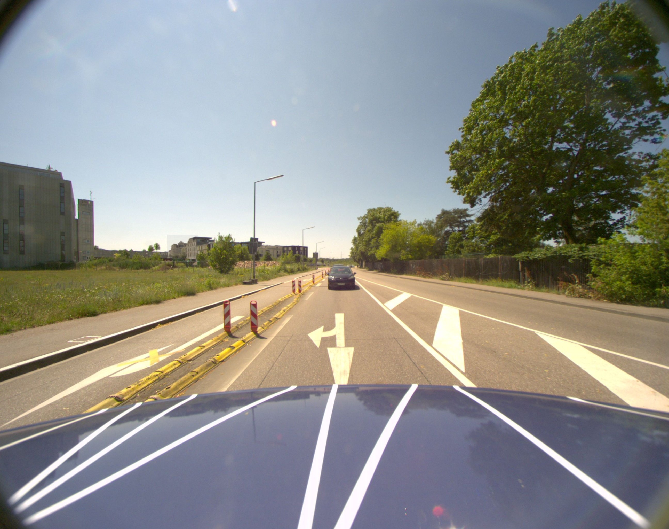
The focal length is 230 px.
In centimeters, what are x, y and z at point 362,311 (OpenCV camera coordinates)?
(98, 160, 849)

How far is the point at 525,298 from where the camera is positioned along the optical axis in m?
11.5

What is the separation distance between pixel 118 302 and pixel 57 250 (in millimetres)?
82343

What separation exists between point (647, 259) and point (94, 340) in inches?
682

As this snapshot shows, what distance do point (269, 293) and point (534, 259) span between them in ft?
50.0

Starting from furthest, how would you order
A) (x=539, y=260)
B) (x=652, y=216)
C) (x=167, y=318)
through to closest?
(x=539, y=260) > (x=652, y=216) > (x=167, y=318)

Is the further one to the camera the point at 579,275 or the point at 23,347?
the point at 579,275

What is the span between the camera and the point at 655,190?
10.2m

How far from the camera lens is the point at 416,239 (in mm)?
35037

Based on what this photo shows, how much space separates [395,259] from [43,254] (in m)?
85.7

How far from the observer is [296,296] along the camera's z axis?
12.4m

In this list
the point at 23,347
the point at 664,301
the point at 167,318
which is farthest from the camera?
the point at 664,301

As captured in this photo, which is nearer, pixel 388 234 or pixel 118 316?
pixel 118 316

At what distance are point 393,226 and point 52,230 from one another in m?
84.5

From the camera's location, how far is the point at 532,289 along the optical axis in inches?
527

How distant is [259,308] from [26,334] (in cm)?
569

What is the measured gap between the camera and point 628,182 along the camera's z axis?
1581cm

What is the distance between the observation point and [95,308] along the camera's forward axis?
6967 millimetres

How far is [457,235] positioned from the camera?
6959cm

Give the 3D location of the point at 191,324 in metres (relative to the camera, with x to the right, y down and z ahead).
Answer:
(-4.28, 1.70, 6.96)

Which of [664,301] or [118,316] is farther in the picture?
[664,301]

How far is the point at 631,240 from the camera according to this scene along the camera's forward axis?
913 cm

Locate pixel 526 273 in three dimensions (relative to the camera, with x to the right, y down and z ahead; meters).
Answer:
(11.39, 0.40, 14.05)
